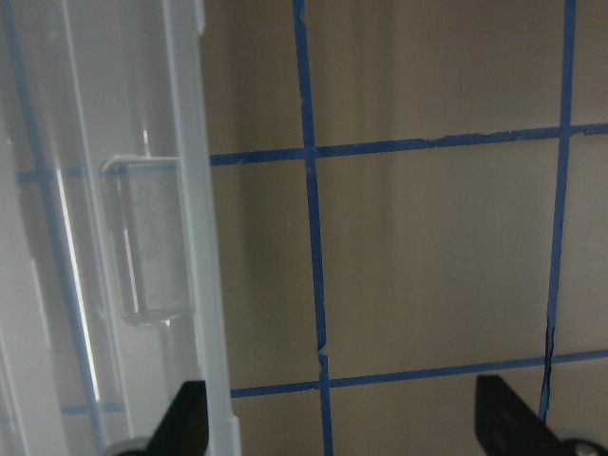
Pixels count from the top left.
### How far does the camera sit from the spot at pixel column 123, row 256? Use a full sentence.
The distance from the camera to the spot at pixel column 123, row 256 comes out to 16.4 inches.

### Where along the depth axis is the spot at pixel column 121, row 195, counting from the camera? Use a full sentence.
The distance from the camera to the spot at pixel column 121, row 195 is 15.8 inches.

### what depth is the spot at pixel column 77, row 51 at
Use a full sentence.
The estimated depth of the spot at pixel column 77, row 51 from the camera is 14.5 inches.

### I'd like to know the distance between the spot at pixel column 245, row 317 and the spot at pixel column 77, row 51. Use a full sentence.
Measured in 3D, the distance from the spot at pixel column 245, row 317 to the spot at pixel column 77, row 51 is 11.0 inches.

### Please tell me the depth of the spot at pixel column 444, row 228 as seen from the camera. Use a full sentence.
In camera coordinates, the spot at pixel column 444, row 228 has a depth of 16.9 inches.

